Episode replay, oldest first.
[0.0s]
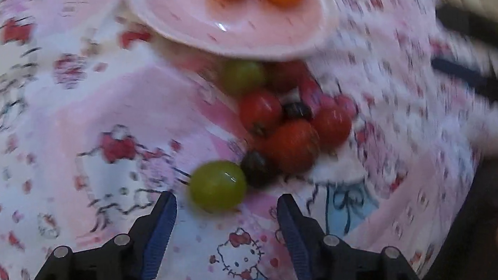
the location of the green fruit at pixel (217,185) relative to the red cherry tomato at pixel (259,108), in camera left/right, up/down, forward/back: 2.6 cm to the left, 4.5 cm down and 2.2 cm back
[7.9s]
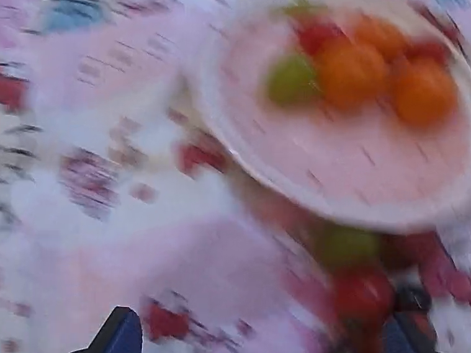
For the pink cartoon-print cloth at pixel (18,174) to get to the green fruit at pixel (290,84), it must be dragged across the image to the right.
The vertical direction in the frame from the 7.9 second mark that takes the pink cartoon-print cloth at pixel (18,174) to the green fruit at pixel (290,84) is up.
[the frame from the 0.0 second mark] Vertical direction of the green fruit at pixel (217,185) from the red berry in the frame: down
